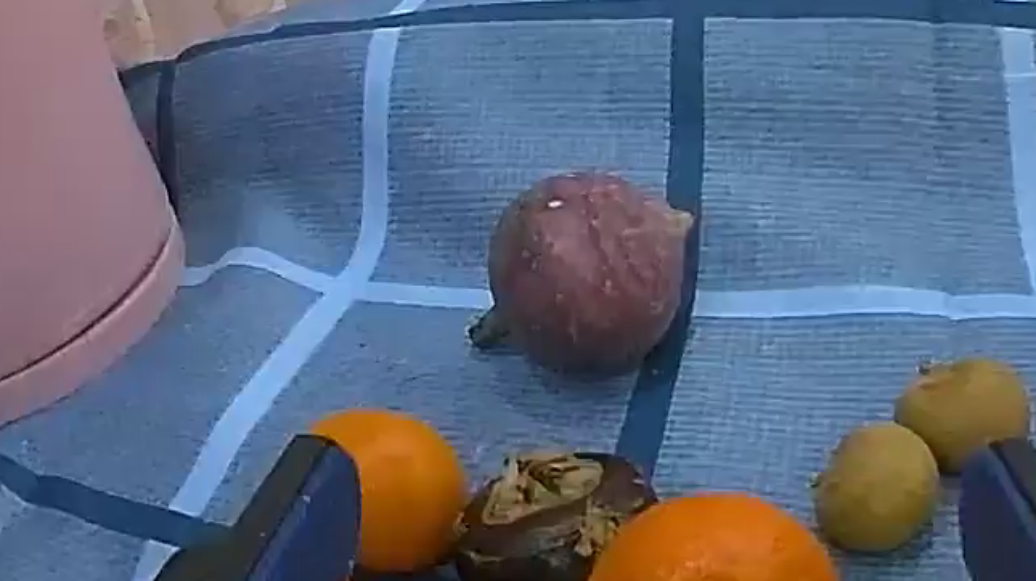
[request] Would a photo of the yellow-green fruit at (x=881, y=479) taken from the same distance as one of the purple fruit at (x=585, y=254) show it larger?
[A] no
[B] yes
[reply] A
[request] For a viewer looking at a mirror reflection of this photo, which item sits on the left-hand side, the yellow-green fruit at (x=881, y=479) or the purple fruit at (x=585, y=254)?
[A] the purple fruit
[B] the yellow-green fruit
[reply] B
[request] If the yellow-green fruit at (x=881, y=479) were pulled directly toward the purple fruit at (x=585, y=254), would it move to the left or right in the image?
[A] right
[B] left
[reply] B
